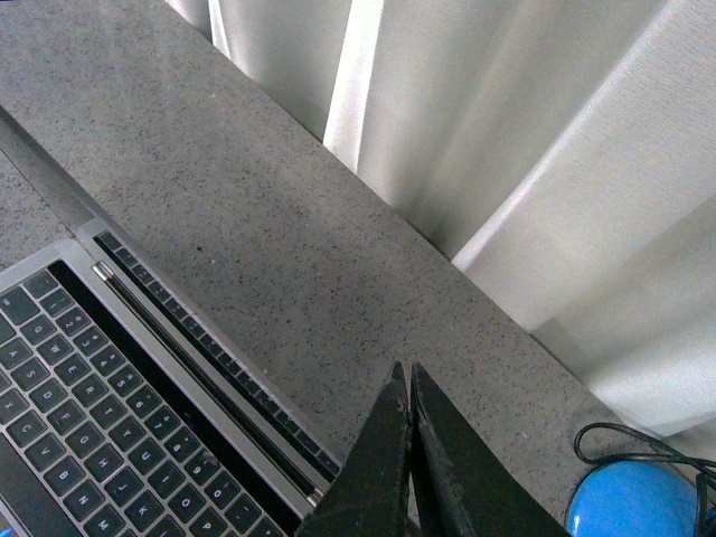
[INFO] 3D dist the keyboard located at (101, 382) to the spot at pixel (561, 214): 31.0 cm.
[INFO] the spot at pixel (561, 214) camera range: 28.2 cm.
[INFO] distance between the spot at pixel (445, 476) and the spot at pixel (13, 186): 40.5 cm.
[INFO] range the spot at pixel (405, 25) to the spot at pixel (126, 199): 25.0 cm.
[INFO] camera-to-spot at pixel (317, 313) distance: 34.5 cm.
